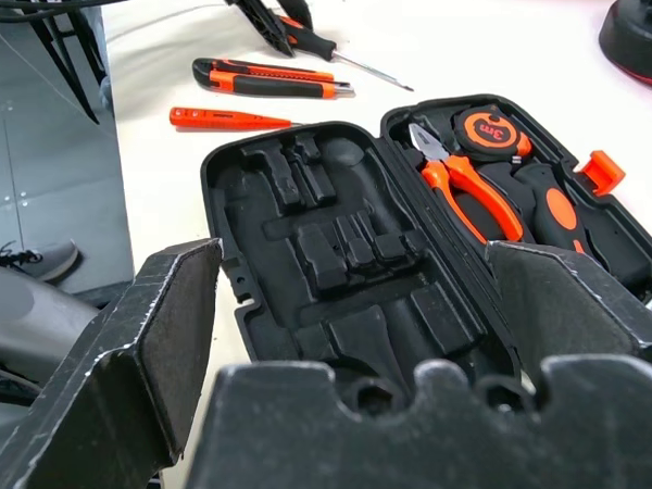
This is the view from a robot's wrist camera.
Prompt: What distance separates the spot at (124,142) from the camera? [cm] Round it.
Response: 37 centimetres

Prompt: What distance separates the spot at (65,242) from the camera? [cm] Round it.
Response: 114 centimetres

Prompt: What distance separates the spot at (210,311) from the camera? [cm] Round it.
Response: 9 centimetres

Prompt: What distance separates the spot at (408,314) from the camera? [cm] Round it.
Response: 27 centimetres

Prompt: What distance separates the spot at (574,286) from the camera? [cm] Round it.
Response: 7 centimetres

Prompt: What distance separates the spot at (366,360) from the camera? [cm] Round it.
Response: 25 centimetres

